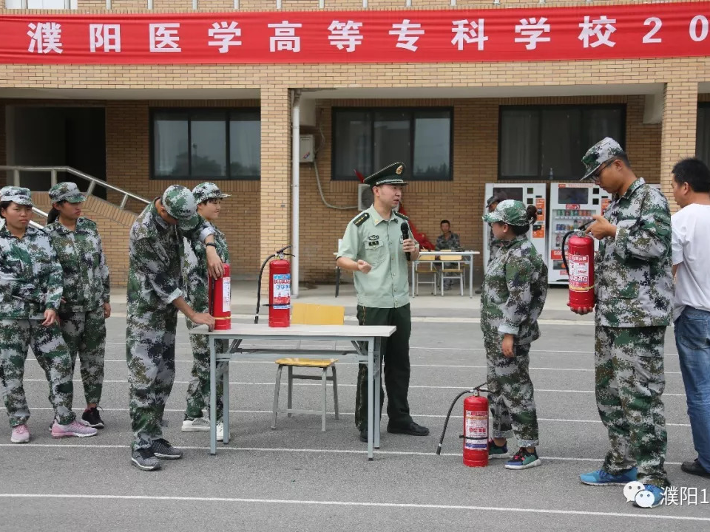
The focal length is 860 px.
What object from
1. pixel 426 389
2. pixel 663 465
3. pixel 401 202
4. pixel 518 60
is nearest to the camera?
pixel 663 465

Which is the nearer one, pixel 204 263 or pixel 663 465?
pixel 663 465

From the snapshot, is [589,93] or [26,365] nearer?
[26,365]

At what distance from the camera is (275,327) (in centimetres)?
653

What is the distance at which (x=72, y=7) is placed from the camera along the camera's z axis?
1839 cm

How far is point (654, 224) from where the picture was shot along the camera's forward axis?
17.5 feet

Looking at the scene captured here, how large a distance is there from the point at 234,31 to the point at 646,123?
940 centimetres

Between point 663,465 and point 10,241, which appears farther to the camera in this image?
point 10,241

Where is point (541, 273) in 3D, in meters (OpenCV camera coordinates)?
(1.31, 0.05, 6.10)

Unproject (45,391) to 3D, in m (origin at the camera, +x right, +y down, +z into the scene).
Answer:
(-3.14, 1.28, 8.78)

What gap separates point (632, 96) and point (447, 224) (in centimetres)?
528

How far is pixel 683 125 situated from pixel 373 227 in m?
10.9

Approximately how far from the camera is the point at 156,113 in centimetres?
2124

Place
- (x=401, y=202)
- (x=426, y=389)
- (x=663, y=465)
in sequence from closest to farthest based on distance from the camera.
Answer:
(x=663, y=465), (x=426, y=389), (x=401, y=202)

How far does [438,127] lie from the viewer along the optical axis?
20412 mm

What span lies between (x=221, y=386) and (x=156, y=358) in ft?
3.43

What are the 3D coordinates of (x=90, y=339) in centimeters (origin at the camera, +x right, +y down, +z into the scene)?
(-226, 63, 741)

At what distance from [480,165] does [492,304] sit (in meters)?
14.4

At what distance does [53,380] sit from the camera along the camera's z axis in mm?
7044

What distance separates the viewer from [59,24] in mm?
16905

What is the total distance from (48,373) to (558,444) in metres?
4.17

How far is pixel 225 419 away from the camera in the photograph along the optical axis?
6877 mm

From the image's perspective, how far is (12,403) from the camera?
696 cm
